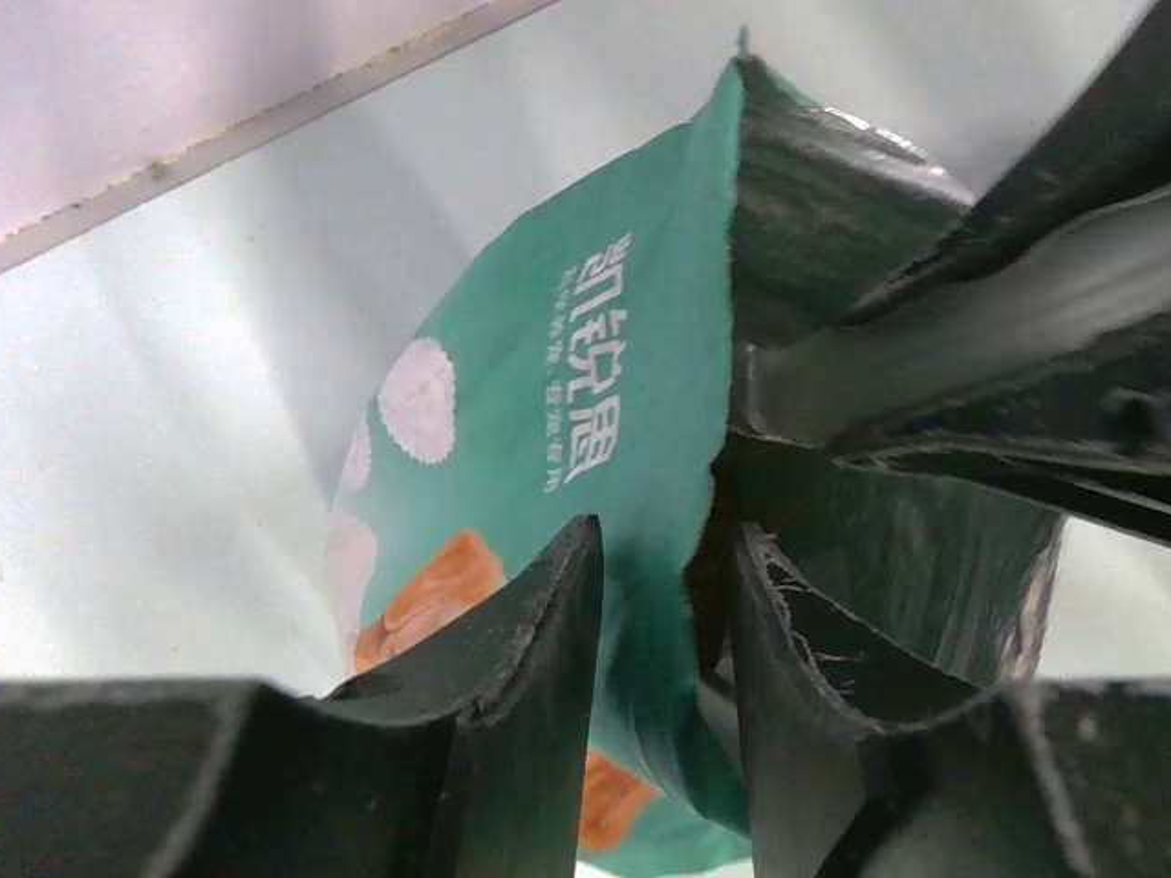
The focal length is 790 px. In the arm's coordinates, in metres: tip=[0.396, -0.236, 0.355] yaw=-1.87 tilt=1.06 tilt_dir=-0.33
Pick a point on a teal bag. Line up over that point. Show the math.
Teal bag: at (513, 421)
Where the gripper would land: (656, 534)
Error right in the image ≈ -0.035 m
Error up in the image ≈ 0.033 m
Image right, in the arm's axes = (cos(yaw), sin(yaw)) = (cos(-1.87), sin(-1.87)) = (-0.295, -0.956)
Image up, in the arm's axes = (-sin(yaw), cos(yaw)) = (0.956, -0.295)
Move = error right × image right + error up × image up = -0.035 × (-0.295, -0.956) + 0.033 × (0.956, -0.295) = (0.042, 0.024) m
Target = tip + move = (0.396, -0.236) + (0.042, 0.024) = (0.438, -0.212) m
Distance to move = √(0.042² + 0.024²) = 0.048 m
Already lined up (within 0.02 m)? 0.048 ≥ 0.02, so no
